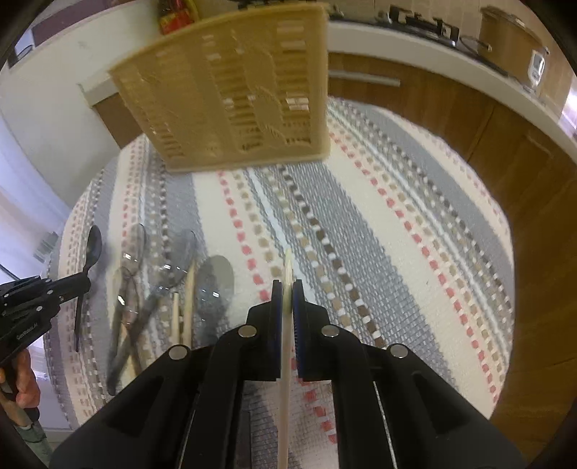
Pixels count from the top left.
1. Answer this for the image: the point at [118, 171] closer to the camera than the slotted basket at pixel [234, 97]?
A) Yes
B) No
B) No
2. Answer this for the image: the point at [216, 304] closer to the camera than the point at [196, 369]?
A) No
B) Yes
A) No
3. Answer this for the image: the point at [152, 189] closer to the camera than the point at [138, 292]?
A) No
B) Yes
A) No
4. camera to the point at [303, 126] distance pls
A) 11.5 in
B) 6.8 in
B) 6.8 in
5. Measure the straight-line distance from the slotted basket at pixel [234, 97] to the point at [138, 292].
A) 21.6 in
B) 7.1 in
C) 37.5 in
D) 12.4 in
B) 7.1 in
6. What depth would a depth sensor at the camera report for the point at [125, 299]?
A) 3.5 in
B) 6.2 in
B) 6.2 in
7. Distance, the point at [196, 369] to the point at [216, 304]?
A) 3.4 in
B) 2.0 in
A) 3.4 in
